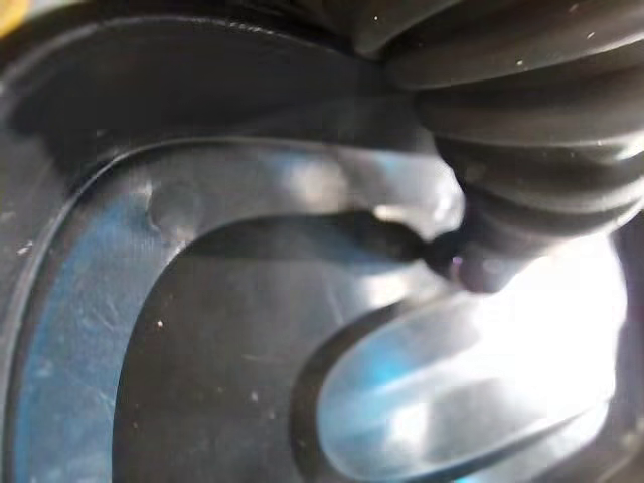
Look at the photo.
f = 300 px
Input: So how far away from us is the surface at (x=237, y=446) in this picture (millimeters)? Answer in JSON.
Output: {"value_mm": 101}
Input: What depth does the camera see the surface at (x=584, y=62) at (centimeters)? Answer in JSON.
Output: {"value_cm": 4.5}
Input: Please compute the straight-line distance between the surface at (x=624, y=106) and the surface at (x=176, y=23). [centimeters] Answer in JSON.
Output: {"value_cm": 9.3}
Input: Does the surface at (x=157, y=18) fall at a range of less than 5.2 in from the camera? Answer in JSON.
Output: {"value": true}
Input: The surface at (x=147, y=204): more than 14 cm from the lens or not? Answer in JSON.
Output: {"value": false}
